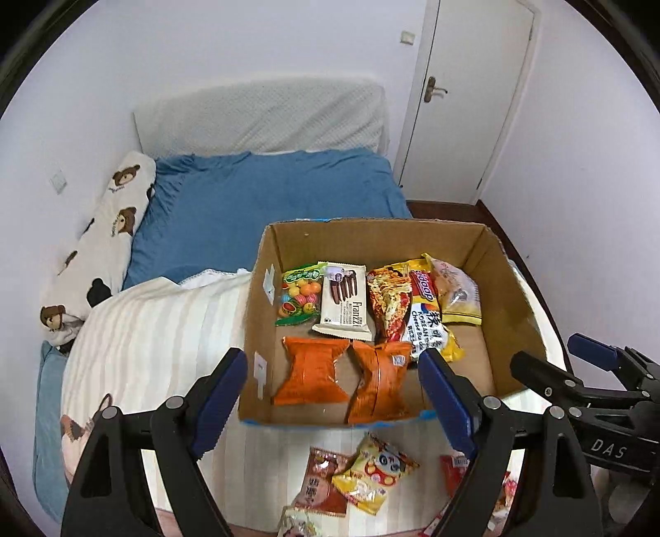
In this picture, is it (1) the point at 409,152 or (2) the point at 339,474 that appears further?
(1) the point at 409,152

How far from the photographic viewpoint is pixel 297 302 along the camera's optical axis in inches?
12.69

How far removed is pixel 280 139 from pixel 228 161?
30.1cm

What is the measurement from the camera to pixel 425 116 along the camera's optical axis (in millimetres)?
1241

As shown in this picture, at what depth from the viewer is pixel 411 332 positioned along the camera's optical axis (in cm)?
29.8

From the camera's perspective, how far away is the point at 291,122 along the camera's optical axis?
44.74 inches

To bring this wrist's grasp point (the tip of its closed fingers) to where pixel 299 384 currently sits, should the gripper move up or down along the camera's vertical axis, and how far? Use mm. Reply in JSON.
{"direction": "down", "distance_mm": 77}

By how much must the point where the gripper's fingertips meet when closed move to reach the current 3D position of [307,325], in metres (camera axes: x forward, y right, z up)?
(0.202, -0.029, -0.025)

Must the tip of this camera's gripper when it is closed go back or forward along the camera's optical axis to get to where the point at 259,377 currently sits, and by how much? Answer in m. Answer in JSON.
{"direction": "forward", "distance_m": 0.112}

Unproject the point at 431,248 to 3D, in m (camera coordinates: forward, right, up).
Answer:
(0.351, 0.149, 0.047)

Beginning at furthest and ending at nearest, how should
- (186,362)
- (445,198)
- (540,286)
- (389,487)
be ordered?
(445,198) → (540,286) → (186,362) → (389,487)

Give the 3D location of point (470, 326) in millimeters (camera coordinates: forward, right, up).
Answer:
(327, 204, -67)

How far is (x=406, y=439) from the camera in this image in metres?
0.25

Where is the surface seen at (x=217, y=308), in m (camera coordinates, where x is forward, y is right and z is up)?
(0.334, -0.158, -0.039)

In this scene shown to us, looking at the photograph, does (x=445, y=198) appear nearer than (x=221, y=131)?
No

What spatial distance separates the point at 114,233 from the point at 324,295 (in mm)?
950

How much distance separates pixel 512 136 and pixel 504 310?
5.994 feet

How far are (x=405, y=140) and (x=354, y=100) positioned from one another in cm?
45.8

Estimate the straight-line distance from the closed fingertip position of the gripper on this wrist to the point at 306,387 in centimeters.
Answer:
15.0

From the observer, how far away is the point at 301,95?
3.376 ft

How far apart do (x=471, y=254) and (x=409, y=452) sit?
0.29 meters

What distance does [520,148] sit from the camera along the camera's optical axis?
1.23 m

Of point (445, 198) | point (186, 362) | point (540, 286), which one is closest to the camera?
point (186, 362)

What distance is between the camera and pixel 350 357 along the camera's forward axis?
1.007ft

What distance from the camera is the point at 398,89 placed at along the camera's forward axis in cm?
108.1

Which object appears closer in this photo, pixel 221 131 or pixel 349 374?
pixel 349 374

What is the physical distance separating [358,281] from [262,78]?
1223 mm
